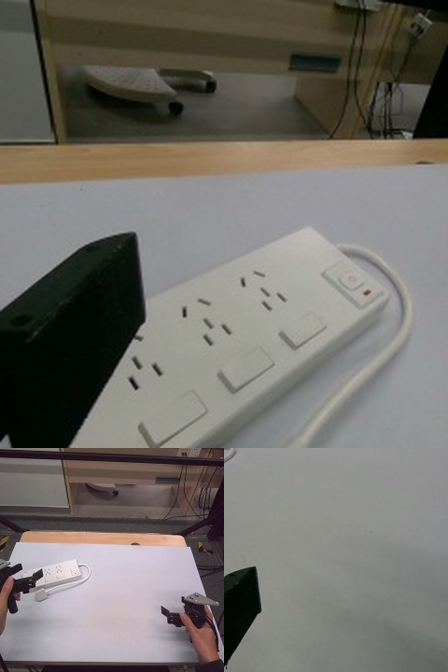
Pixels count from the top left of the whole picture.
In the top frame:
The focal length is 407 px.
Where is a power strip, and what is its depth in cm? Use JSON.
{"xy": [245, 340], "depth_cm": 23.1}
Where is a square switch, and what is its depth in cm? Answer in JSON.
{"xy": [303, 331], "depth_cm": 24.1}
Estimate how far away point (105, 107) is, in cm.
173.7
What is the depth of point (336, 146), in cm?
54.3
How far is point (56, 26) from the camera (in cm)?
117.9
